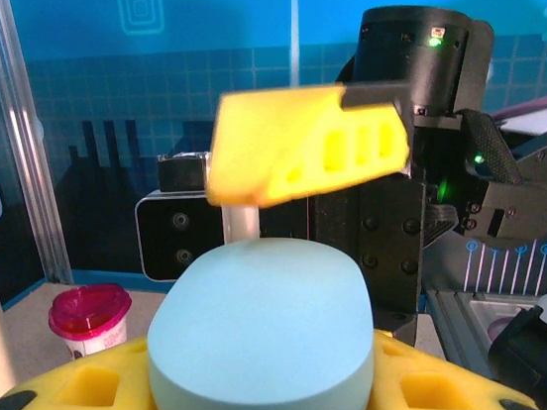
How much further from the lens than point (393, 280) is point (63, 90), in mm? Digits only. 524
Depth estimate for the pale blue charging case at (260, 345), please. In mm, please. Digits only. 59
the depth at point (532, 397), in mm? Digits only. 310
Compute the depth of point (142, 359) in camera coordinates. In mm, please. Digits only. 70
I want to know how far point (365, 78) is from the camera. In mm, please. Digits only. 210
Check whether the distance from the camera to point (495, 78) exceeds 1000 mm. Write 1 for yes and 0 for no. 0
